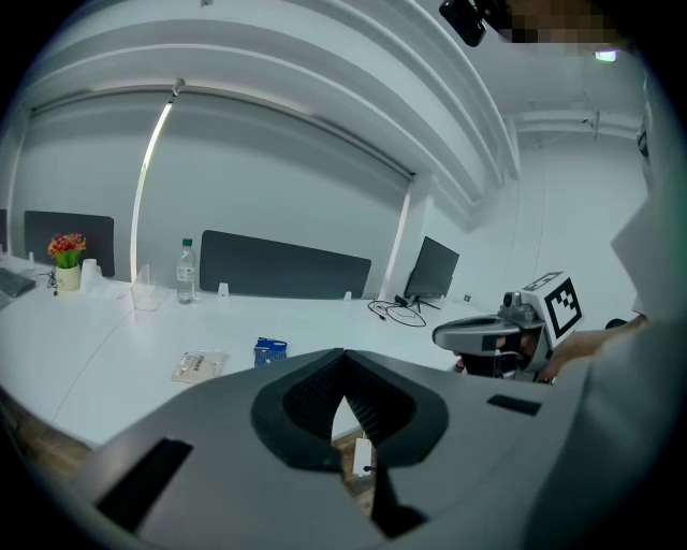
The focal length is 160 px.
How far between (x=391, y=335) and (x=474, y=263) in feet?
5.251

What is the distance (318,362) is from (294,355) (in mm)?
371

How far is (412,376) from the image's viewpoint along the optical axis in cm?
6.4

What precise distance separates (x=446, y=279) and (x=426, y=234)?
40.2cm

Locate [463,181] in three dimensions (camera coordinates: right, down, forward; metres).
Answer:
(1.199, -0.897, 1.268)

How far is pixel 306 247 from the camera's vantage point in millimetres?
695

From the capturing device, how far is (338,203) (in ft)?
3.265

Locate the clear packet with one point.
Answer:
(199,366)

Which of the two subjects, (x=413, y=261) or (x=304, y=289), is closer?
(x=304, y=289)

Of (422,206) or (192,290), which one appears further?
(422,206)

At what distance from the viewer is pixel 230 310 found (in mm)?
492

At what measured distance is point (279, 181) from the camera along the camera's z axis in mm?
791

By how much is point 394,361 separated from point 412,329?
744 millimetres

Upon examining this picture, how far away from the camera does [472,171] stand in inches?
46.39

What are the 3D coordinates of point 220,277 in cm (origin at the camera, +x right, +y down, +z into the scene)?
(-47.4, 2.6, 54.5)

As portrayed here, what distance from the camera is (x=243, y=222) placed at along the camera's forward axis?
2.518 feet

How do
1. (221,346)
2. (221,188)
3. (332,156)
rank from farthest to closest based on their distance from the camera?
(332,156)
(221,188)
(221,346)

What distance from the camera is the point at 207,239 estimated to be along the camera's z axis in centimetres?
48.6
